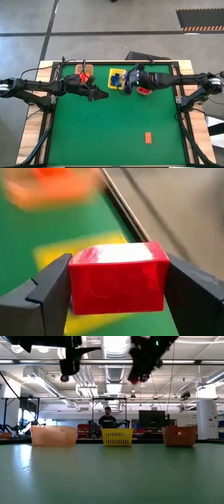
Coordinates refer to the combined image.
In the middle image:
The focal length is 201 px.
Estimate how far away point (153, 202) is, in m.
2.116
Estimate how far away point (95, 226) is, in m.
0.436
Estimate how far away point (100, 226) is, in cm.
44.0
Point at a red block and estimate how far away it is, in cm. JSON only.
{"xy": [118, 278], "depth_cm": 9.1}
